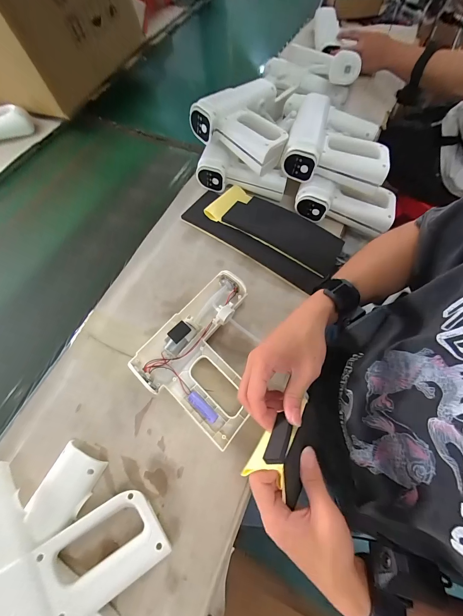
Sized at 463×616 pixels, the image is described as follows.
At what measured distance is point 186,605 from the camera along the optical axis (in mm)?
310

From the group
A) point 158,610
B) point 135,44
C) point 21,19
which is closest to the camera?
point 158,610

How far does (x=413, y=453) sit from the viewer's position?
0.951 feet

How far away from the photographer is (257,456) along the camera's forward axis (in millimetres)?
284

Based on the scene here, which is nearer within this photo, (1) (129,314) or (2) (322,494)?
(2) (322,494)

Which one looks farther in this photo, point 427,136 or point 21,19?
point 427,136

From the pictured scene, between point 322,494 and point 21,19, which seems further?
point 21,19

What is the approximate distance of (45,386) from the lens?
0.414 metres

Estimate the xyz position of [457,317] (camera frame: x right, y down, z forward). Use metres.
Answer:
(0.201, 0.008, 0.242)

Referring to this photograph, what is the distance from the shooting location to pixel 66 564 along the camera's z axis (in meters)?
0.322

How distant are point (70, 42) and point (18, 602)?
939mm

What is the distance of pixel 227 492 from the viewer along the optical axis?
359 millimetres

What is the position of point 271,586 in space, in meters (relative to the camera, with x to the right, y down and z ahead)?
(0.063, 0.442, 0.431)

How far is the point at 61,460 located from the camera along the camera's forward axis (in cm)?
34.8

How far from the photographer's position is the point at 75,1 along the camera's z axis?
0.571 meters

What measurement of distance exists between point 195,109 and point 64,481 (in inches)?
24.37

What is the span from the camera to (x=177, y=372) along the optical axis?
0.408m

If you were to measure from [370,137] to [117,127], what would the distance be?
61.1 centimetres

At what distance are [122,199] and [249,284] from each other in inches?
13.84

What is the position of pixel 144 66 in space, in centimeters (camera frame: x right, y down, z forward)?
(-26.6, -73.6, 83.1)

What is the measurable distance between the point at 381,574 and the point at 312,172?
0.542 meters

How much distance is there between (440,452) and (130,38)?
1.073 meters

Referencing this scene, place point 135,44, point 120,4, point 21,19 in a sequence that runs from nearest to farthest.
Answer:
point 21,19 → point 120,4 → point 135,44
